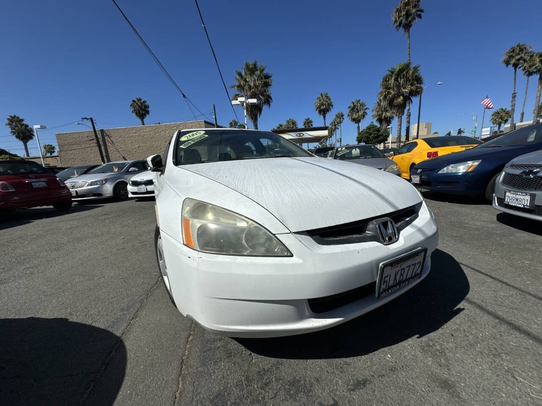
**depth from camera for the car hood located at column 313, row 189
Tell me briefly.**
Looks like 171 centimeters.

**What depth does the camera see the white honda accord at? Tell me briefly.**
144 centimeters, roughly.

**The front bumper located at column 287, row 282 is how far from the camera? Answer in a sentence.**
Its depth is about 138 centimeters.

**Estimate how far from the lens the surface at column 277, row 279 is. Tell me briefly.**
Estimated at 138 centimeters.

